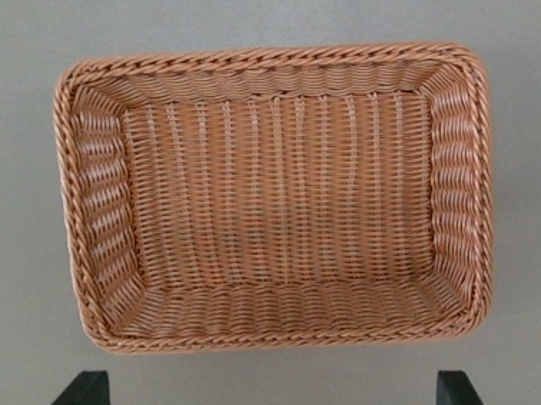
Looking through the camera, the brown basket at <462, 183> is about 0.460 meters away.
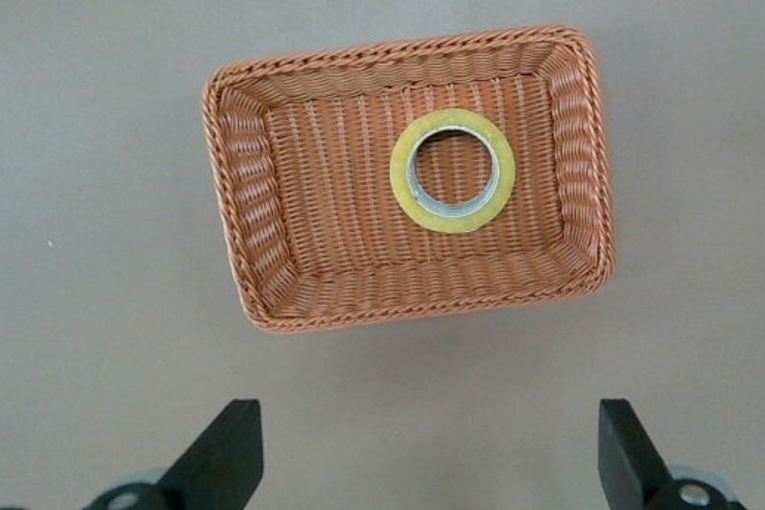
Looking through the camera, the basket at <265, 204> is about 0.540 meters away.
